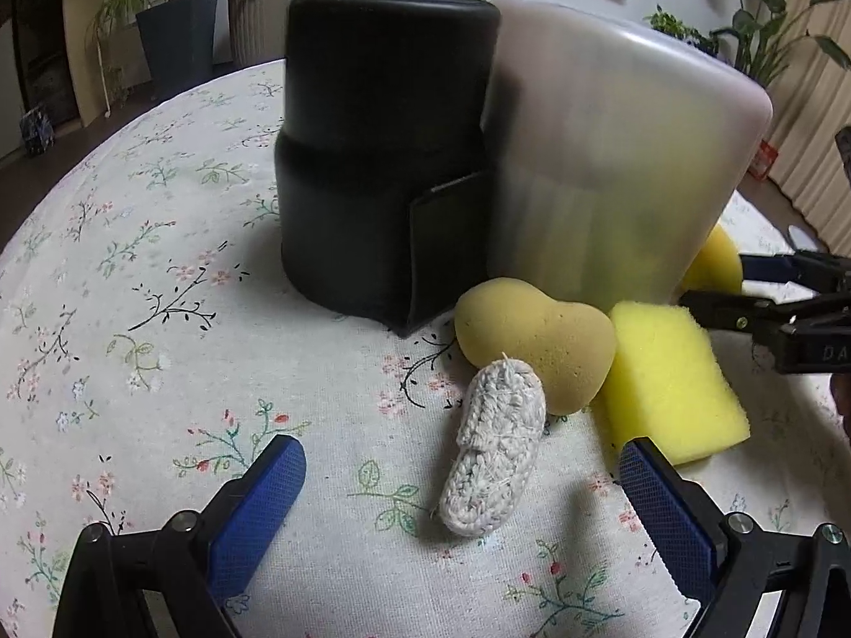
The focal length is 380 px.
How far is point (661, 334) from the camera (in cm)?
13.7
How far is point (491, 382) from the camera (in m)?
0.11
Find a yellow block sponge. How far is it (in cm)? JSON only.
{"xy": [668, 387], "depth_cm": 12.3}
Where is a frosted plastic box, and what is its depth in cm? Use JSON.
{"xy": [613, 164], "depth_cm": 10.8}
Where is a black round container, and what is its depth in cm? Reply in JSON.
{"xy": [379, 171], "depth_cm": 10.4}
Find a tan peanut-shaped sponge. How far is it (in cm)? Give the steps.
Location: (536, 344)
Edge pixels: (465, 292), (604, 381)
Apparent span = √((604 − 465)² + (381 − 292)²) = 165 px
Actual span ≈ 5.5 cm
Distance from the camera = focal length × actual span ÷ apparent span = 380 × 5.5 ÷ 165 = 12.7 cm
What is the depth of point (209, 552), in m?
0.06
